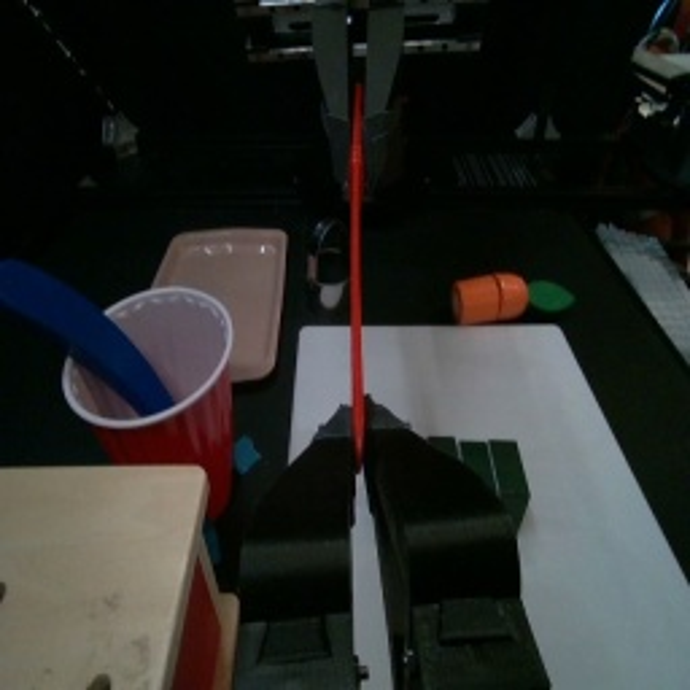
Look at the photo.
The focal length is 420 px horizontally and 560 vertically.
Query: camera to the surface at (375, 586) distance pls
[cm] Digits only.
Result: 24.8
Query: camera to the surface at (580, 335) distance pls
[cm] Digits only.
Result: 39.4
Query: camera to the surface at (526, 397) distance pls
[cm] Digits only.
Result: 33.9
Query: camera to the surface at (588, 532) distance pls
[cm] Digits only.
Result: 26.5
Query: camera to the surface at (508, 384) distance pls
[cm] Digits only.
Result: 35.0
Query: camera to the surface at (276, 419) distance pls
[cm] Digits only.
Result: 33.1
